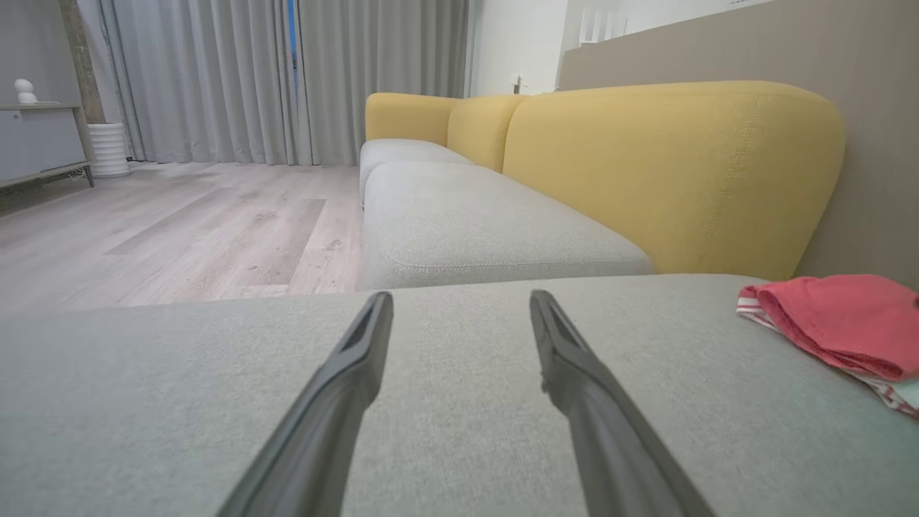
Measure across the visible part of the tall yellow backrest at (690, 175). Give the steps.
Real size ≈ 106.4 cm
Endpoints: (504, 164), (834, 185)
Size in the image = √((834 - 504)² + (185 - 164)²) = 331 px
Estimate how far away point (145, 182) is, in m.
2.310
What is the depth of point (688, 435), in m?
0.220
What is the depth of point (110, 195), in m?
1.956
